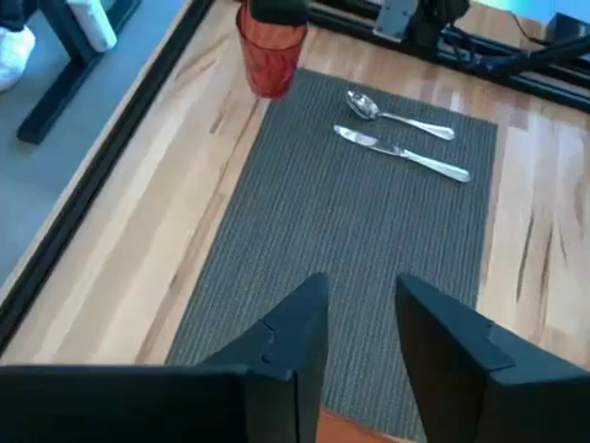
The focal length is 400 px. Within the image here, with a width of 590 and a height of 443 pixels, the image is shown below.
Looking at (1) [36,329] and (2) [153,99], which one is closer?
(1) [36,329]

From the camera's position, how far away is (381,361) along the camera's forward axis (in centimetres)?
48.4

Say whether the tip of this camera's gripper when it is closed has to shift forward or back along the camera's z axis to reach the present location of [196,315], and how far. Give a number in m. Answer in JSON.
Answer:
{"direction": "forward", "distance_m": 0.387}

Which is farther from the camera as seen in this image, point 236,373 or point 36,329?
point 36,329

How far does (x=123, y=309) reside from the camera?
49.5 centimetres

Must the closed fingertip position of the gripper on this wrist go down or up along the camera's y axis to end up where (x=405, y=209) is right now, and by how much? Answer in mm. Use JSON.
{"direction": "up", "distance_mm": 37}

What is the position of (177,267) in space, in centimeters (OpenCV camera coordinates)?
(-14.8, 5.9, 51.7)

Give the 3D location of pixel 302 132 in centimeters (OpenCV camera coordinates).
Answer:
(1.3, -13.6, 61.1)

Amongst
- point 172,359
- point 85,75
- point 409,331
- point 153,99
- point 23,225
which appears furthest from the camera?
point 85,75

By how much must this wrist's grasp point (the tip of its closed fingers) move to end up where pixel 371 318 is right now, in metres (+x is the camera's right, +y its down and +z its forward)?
(0.081, 0.104, 0.397)

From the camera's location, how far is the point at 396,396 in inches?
18.40

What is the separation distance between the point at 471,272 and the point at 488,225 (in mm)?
83

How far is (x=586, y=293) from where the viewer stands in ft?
1.774

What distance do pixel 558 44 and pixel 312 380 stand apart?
75.0 centimetres

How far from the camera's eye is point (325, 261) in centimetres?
53.2

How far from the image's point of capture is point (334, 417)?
44.8 cm

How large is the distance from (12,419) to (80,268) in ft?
1.745

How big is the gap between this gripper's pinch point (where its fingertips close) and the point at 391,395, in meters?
0.418

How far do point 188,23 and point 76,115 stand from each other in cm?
101.2

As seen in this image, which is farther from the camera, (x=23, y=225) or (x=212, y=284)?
(x=23, y=225)

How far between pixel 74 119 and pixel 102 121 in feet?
0.313

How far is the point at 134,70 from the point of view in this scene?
61.52 inches

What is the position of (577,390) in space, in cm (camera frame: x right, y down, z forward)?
(2.8, 1.7, 3.6)

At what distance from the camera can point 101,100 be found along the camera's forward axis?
1.507 m

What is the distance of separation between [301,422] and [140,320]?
0.468 meters

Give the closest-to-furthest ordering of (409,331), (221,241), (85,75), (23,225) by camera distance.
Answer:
1. (409,331)
2. (221,241)
3. (23,225)
4. (85,75)

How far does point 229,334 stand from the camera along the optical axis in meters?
0.489
